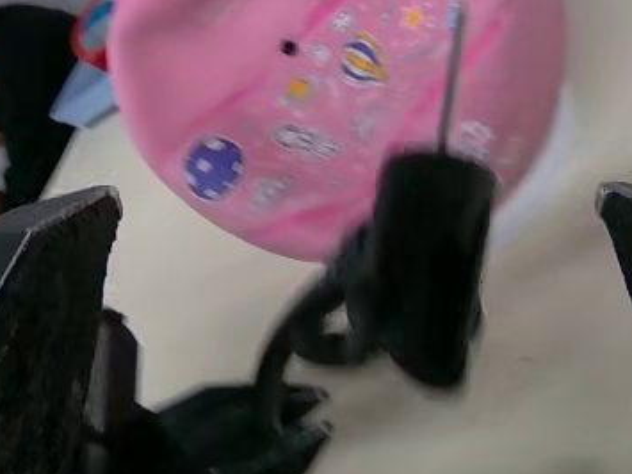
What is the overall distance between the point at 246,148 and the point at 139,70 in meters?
0.056

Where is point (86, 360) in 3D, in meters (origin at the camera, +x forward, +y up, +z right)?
(0.089, -0.016, -0.029)

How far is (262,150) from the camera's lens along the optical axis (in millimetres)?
262

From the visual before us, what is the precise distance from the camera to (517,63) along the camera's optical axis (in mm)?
215

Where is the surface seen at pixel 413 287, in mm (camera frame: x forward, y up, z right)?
(96, -7, 13)

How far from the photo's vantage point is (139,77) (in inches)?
10.78

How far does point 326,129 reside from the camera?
0.254 meters

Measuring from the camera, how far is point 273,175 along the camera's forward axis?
26.0 cm

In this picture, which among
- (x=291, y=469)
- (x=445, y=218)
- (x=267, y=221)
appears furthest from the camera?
(x=267, y=221)

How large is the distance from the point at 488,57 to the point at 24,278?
0.174 meters

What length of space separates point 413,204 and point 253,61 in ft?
0.602

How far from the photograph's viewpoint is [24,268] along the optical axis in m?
0.070

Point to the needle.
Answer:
[453,77]

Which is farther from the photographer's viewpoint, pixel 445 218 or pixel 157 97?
pixel 157 97

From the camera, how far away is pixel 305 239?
0.842 ft

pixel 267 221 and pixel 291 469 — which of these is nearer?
pixel 291 469

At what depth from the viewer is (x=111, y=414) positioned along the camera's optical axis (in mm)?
220

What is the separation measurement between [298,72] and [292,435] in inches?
5.31
